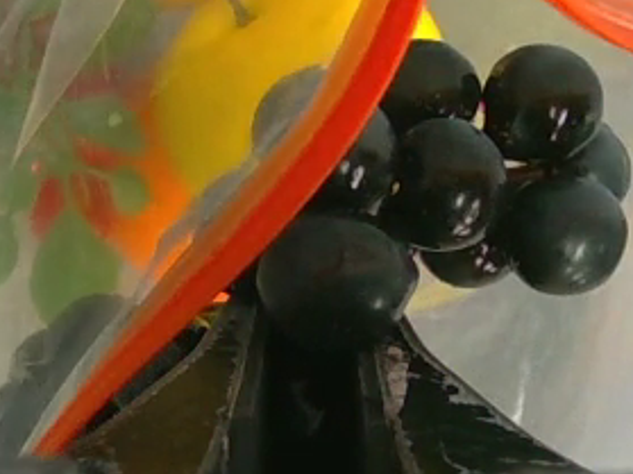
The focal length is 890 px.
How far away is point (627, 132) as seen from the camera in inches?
24.41

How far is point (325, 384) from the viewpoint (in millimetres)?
115

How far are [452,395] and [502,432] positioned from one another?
11 mm

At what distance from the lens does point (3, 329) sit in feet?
0.949

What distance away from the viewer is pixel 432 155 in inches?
4.91

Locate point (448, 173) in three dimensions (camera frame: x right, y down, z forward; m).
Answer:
(0.018, -0.009, 0.124)

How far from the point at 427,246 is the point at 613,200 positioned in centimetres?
3.0

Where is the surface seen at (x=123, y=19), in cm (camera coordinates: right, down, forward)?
(-5.9, -6.7, 26.8)

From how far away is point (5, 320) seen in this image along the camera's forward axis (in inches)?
11.35

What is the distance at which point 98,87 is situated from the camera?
0.866ft

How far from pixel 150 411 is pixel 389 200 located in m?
0.050

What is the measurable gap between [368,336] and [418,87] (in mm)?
44

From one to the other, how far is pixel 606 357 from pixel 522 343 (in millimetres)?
150

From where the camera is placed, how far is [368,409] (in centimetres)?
9.6

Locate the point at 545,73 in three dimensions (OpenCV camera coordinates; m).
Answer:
(0.034, -0.024, 0.131)

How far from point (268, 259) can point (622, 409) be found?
2.137 ft

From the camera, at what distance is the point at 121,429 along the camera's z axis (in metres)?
0.087

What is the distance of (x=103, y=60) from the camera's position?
0.266 meters
